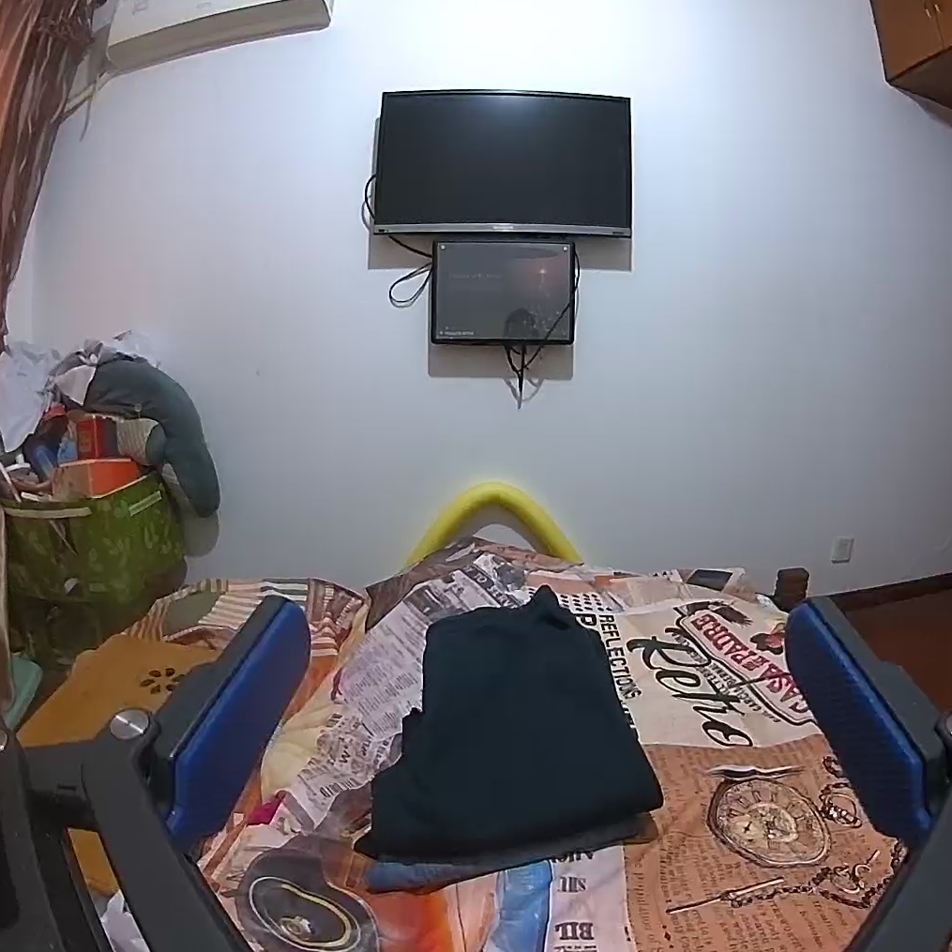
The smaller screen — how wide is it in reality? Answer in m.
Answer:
0.4 m
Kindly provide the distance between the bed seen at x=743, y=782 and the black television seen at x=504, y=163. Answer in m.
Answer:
1.5 m
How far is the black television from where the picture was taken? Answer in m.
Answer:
1.5 m
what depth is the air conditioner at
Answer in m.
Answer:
1.2 m
